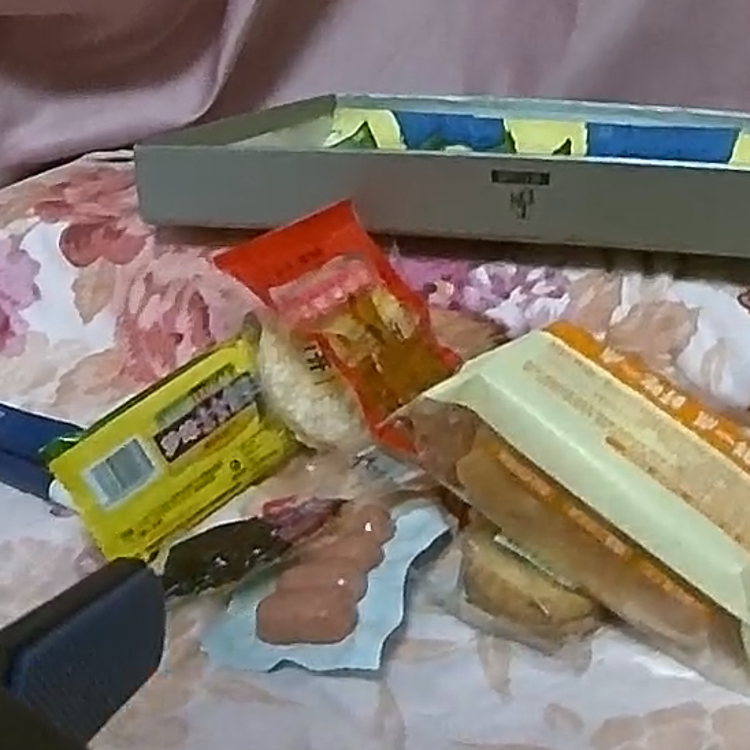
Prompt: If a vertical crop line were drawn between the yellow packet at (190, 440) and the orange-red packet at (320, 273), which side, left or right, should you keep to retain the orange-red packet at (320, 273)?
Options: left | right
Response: right

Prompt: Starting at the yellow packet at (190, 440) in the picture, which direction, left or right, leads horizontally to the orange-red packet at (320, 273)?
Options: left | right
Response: right

